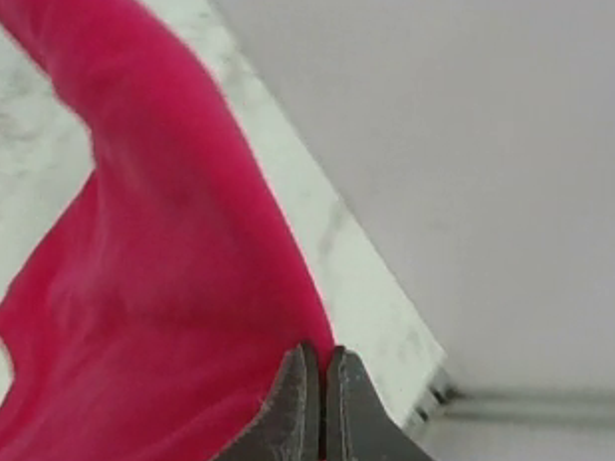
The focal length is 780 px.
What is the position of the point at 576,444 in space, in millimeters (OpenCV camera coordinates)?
(246, 196, 695)

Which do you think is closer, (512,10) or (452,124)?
(512,10)

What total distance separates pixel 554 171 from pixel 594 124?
5.4cm

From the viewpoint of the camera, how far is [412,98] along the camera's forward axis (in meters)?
0.608

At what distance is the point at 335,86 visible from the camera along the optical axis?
0.643m

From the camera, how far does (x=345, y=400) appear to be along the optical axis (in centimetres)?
11.6

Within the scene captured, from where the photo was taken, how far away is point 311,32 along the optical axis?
24.44 inches

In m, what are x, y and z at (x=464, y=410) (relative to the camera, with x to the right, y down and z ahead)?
(0.165, 0.190, 0.805)

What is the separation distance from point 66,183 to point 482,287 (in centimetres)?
36.9

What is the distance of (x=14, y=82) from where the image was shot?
0.540 m

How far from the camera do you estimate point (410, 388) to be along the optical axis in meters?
0.760

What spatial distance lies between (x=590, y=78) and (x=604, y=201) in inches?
4.00

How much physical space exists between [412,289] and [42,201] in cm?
36.5

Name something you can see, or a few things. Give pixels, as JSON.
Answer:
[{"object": "pink cloth", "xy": [140, 324]}]

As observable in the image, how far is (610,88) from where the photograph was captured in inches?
20.13

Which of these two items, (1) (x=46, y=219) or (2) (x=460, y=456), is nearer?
(1) (x=46, y=219)

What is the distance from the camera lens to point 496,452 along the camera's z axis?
0.745 meters
